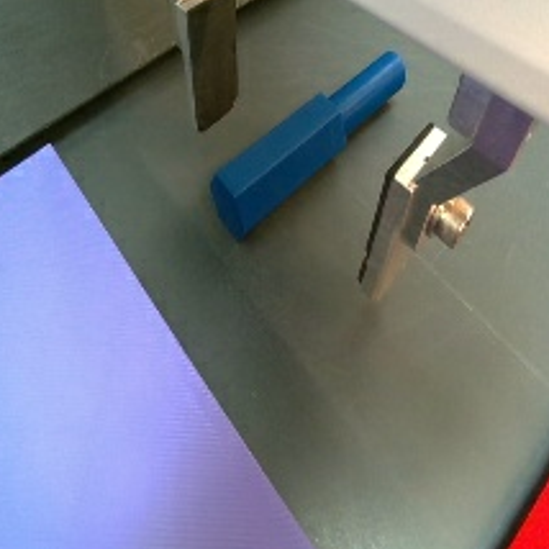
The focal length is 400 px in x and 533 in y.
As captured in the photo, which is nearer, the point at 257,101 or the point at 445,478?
the point at 445,478

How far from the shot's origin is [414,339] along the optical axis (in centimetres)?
14.3

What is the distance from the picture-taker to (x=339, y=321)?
5.70 inches

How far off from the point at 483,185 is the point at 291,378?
10.9 centimetres

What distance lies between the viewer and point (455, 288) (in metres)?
0.15

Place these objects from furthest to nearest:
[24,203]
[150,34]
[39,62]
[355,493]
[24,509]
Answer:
[150,34]
[39,62]
[355,493]
[24,203]
[24,509]

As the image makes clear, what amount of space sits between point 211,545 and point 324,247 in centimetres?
10.6

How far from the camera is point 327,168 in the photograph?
176 millimetres

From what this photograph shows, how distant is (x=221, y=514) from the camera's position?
6.7 cm

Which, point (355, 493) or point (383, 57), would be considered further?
point (383, 57)

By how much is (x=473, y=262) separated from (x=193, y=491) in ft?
0.43

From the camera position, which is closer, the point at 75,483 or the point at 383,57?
the point at 75,483

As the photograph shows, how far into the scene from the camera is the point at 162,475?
69mm

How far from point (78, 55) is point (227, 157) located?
7.5 centimetres

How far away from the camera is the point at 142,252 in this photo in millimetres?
154

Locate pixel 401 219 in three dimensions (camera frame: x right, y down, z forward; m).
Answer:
(0.034, -0.011, 0.110)

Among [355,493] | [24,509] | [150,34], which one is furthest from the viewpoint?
[150,34]

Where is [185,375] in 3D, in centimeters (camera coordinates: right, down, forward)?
(-1.7, 1.5, 7.7)

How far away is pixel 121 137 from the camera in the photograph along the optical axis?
18.0 cm

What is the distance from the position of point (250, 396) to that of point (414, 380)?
0.181ft

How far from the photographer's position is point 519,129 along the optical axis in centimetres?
8.3

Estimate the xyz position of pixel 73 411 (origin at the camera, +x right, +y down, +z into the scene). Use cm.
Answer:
(-3.7, 1.9, 7.3)

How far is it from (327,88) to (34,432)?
0.17 m
